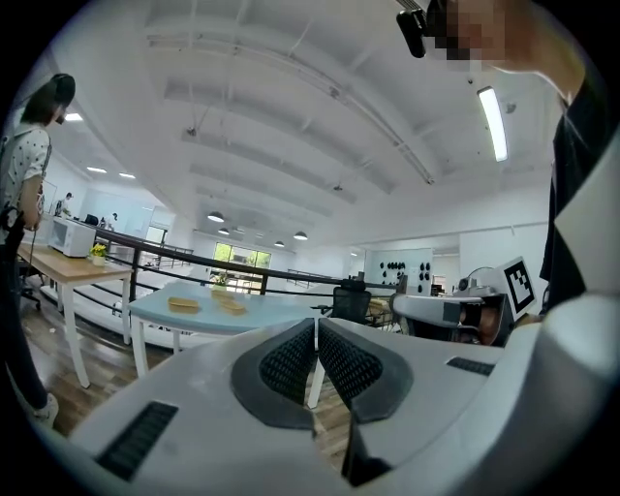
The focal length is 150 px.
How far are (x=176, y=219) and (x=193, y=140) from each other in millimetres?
2968

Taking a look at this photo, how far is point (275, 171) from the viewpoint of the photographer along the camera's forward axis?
3.969m

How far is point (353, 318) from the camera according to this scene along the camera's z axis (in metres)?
1.672

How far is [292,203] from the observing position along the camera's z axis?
17.839 feet

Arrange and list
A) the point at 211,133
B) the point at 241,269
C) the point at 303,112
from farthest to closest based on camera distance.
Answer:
1. the point at 211,133
2. the point at 303,112
3. the point at 241,269

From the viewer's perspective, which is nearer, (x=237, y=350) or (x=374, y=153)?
(x=237, y=350)

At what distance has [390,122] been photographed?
1.721 metres

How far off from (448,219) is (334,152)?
2831mm

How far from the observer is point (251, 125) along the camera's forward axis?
2403mm

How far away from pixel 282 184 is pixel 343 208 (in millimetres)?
2439

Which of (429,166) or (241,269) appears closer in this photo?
(241,269)

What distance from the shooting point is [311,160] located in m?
3.377

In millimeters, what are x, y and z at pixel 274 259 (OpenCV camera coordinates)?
(-1794, 608, 6740)

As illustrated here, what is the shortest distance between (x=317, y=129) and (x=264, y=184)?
278.2 cm

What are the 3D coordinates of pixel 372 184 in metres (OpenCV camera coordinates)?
(1.659, -1.723, 3.754)

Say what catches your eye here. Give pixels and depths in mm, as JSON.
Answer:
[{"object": "table", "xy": [194, 314], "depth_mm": 566}]

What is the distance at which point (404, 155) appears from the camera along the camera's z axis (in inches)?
86.42

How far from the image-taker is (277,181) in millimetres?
4415
